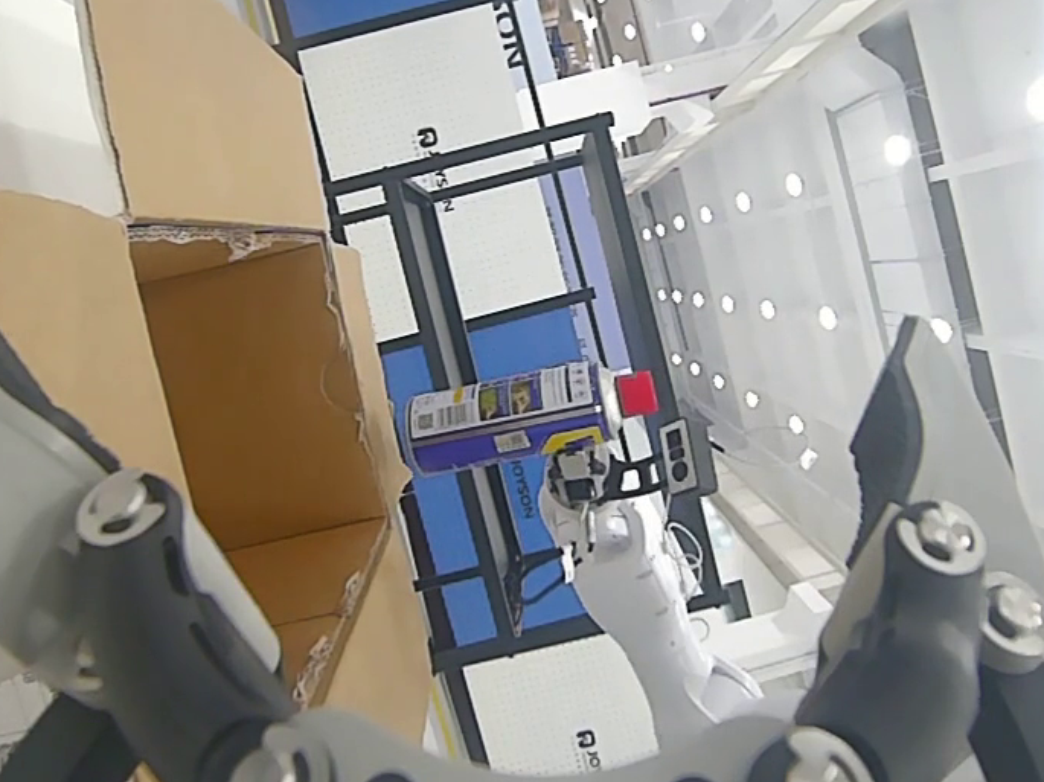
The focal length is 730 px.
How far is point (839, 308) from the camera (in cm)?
692.5
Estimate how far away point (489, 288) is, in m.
3.447
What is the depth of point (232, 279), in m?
0.541
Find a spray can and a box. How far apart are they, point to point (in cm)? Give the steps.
Spray can: pixel (570, 403), depth ≈ 56.0 cm
Box: pixel (204, 331), depth ≈ 55.2 cm
Gap in the image plane ≈ 28.4 cm
Depth gap = 56.0 − 55.2 = 0.8 cm
Total distance = √(gap in the image plane² + depth gap²) = √(28.4² + 0.8²) = 28.4 cm
